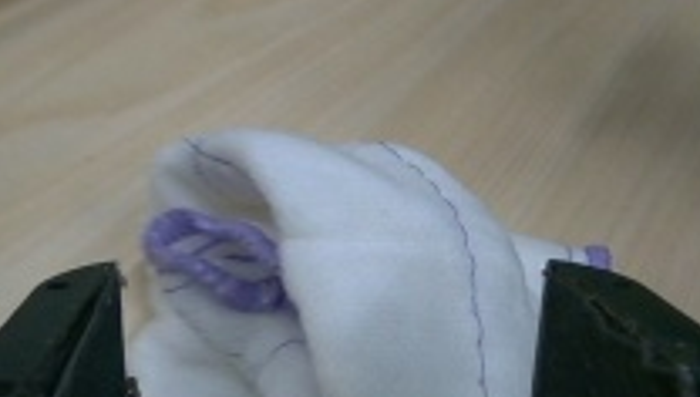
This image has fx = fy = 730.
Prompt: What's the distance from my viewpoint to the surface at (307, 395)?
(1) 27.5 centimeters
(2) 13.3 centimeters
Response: 2

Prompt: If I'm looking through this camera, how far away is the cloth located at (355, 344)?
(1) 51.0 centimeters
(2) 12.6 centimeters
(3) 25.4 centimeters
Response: 2

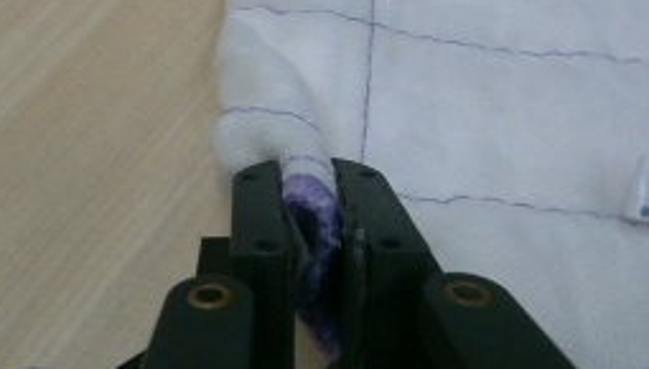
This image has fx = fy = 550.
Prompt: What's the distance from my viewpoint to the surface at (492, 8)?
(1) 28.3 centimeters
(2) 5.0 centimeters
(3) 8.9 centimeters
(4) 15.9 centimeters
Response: 4

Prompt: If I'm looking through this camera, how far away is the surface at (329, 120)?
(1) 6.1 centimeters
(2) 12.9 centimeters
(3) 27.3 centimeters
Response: 2

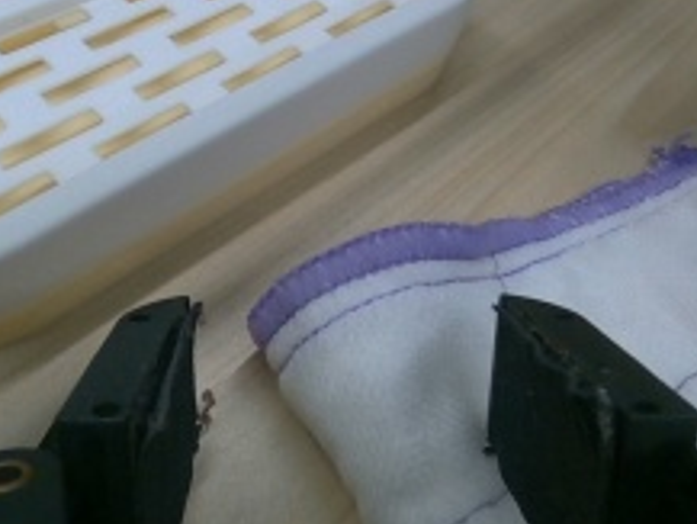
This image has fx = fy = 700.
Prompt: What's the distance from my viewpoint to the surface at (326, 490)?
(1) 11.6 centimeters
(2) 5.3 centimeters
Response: 1

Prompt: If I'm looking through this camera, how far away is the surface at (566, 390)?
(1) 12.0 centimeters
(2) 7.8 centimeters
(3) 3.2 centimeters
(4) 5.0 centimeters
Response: 2

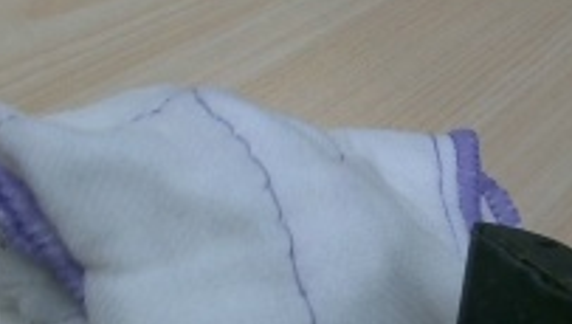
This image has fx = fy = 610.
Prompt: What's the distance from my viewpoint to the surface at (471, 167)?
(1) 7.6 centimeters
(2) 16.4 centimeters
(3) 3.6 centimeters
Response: 2

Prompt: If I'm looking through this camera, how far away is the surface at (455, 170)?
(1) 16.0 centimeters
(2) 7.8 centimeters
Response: 1

